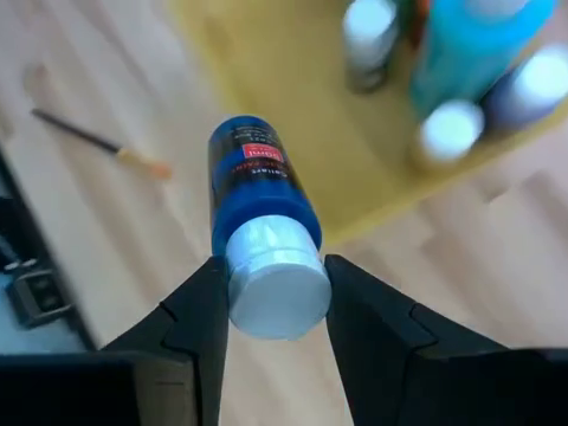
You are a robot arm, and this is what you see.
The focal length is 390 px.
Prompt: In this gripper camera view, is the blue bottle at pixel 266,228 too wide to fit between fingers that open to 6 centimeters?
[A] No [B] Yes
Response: [A] No

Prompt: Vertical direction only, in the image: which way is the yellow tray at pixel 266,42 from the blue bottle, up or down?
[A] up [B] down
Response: [A] up

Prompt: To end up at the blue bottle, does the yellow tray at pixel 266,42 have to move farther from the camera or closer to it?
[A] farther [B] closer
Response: [B] closer

